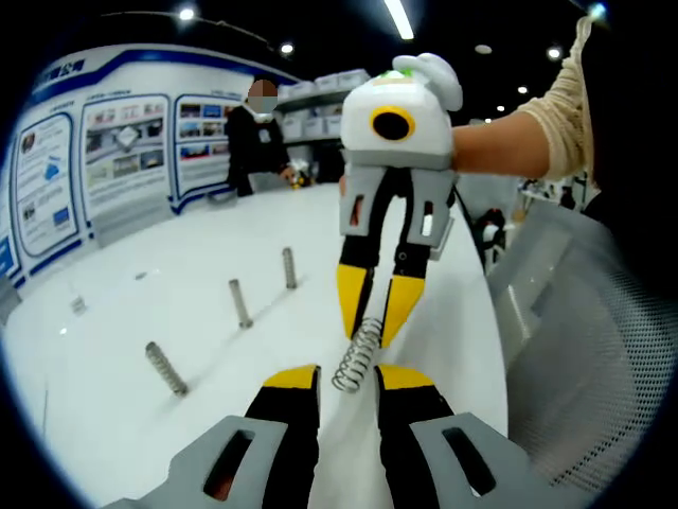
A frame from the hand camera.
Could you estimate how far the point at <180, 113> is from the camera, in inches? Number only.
55.3
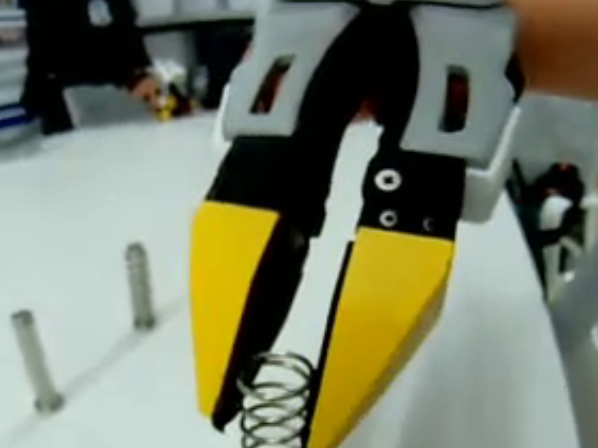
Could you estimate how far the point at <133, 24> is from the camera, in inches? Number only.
57.8
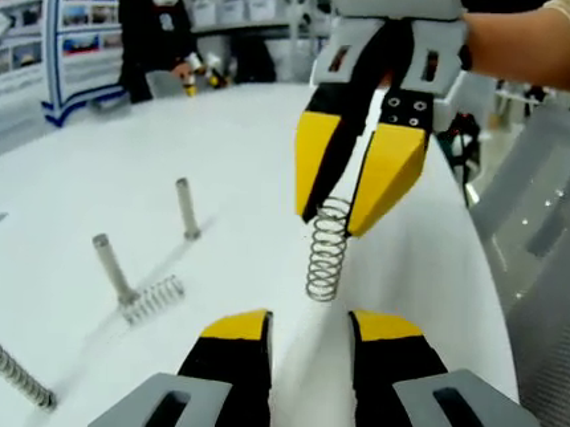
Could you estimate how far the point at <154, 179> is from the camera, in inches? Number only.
14.7
